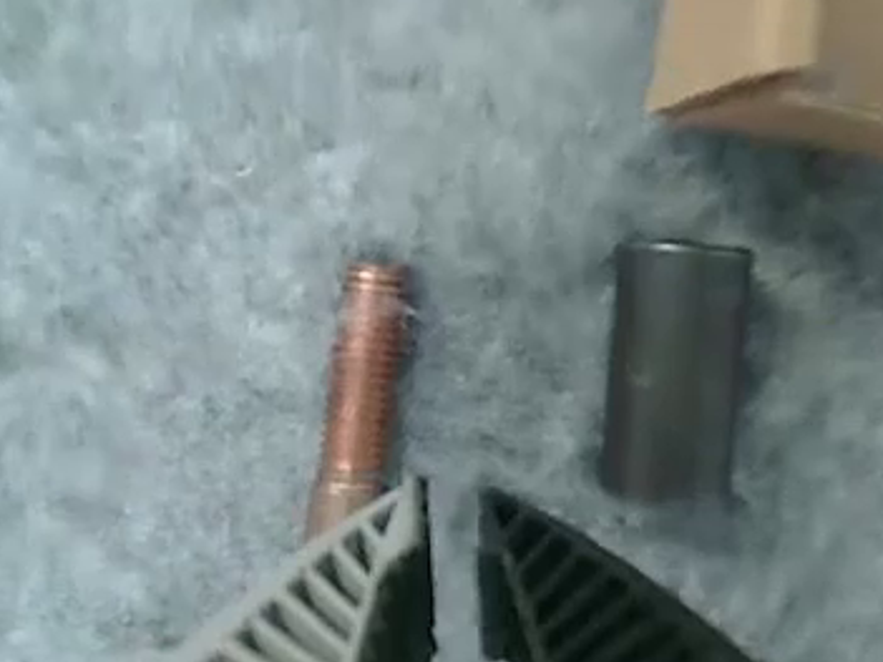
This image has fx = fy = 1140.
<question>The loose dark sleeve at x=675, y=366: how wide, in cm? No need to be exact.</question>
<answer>2 cm, roughly.</answer>
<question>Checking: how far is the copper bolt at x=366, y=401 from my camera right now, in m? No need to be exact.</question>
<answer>0.15 m or so.</answer>
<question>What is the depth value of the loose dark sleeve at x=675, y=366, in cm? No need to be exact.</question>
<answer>It's 15 cm away.</answer>
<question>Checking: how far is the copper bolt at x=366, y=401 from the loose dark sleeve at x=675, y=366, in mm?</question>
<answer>Looks like 41 mm.</answer>
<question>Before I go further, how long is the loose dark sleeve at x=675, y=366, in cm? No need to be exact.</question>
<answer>It measures roughly 3 cm.</answer>
